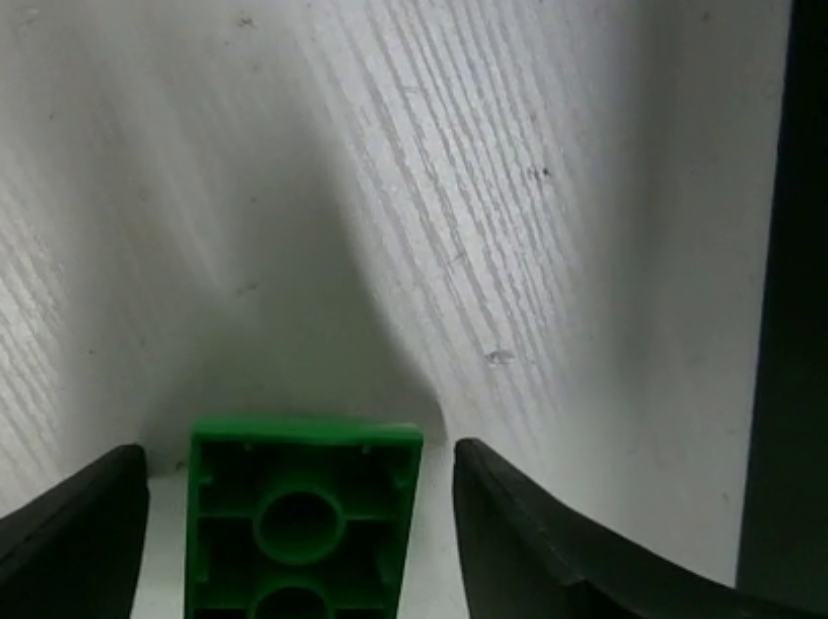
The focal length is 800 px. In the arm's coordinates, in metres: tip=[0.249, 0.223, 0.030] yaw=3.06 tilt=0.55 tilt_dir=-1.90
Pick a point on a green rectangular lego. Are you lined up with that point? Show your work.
Green rectangular lego: pixel (298, 502)
Spot straight below the gripper: (300, 458)
Error right in the picture: about -0.002 m
Error up in the picture: about -0.003 m
Picture right, in the arm's axes = (cos(yaw), sin(yaw)) = (cos(3.06), sin(3.06)) = (-0.997, 0.082)
Picture up, in the arm's axes = (-sin(yaw), cos(yaw)) = (-0.082, -0.997)
Move = error right * picture right + error up * picture up = -0.002 * (-0.997, 0.082) + (-0.003) * (-0.082, -0.997) = (0.002, 0.003) m
New position = tip + move = (0.249, 0.223) + (0.002, 0.003) = (0.251, 0.226) m
Length of the move = sqrt(0.002^2 + 0.003^2) = 0.004 m
Lined up (within 0.02 m)? 0.004 < 0.02, so yes
